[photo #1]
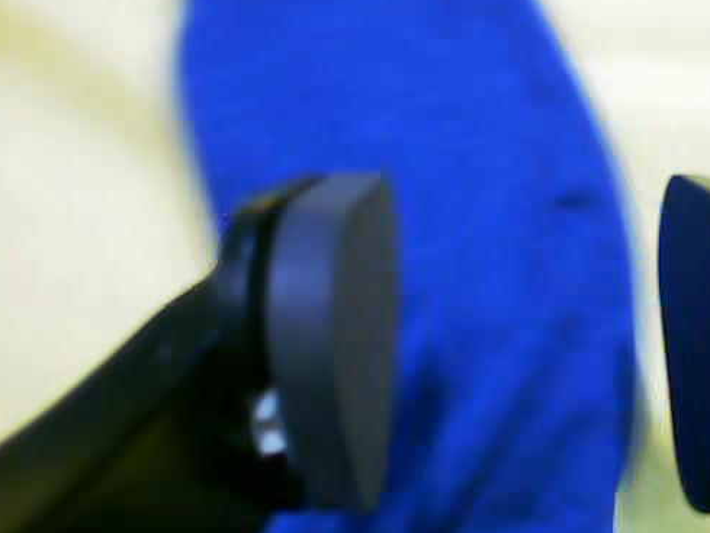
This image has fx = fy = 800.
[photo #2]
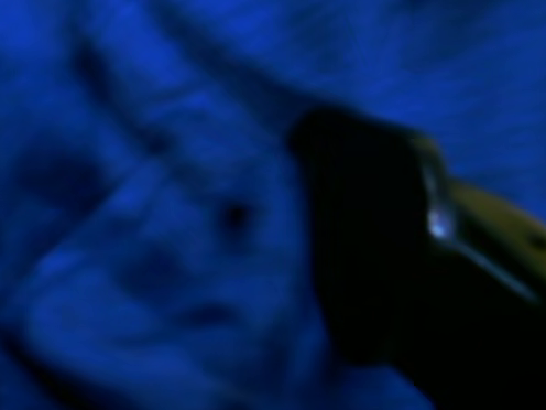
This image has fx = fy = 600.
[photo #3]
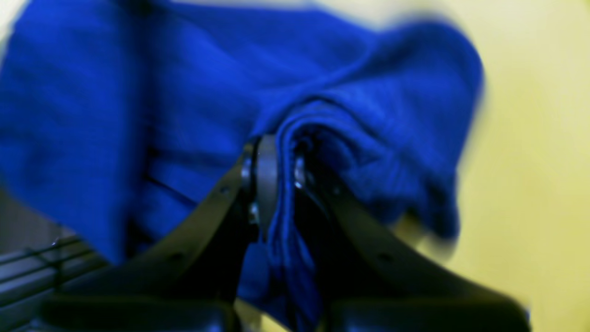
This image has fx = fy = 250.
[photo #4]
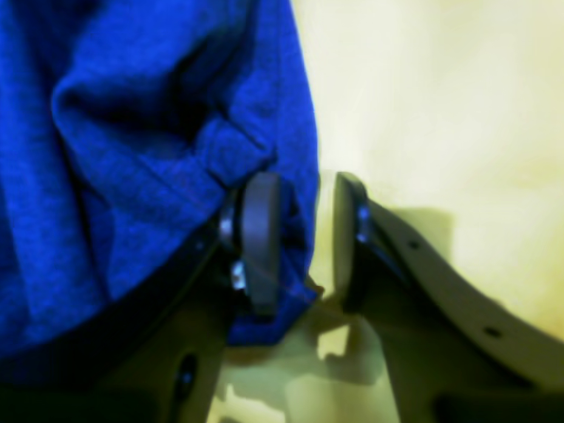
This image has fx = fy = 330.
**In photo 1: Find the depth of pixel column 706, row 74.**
0.193 metres

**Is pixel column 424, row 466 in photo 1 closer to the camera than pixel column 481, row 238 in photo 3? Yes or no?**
No

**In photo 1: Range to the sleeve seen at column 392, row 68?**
0.221 metres

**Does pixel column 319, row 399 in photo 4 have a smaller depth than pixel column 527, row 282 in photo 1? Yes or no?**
Yes

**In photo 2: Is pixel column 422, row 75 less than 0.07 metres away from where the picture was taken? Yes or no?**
No

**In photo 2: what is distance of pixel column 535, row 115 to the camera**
0.129 metres

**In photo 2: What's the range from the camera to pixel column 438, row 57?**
0.128 metres

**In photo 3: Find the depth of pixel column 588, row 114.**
0.109 metres

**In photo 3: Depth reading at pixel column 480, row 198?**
0.122 metres

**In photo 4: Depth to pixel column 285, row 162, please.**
0.105 metres

